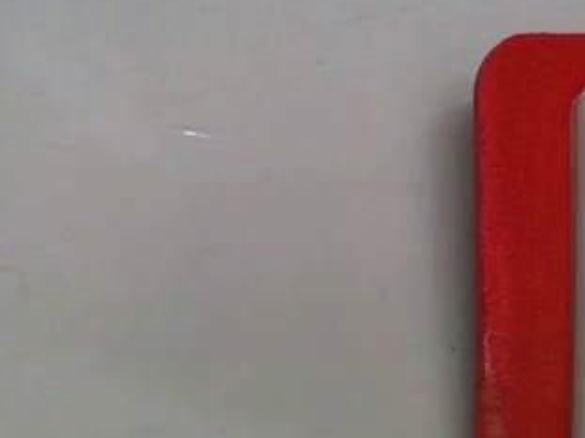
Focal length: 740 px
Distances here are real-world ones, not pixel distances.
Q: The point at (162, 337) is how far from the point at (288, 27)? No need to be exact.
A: Looks like 43 mm.
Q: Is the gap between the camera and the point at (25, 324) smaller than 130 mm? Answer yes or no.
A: yes
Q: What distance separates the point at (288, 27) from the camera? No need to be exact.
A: Somewhere near 98 mm.
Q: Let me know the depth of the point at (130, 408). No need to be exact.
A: Its depth is about 93 mm.
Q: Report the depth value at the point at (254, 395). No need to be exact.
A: The point at (254, 395) sits about 95 mm away.
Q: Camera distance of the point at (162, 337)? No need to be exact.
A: 94 mm, roughly.
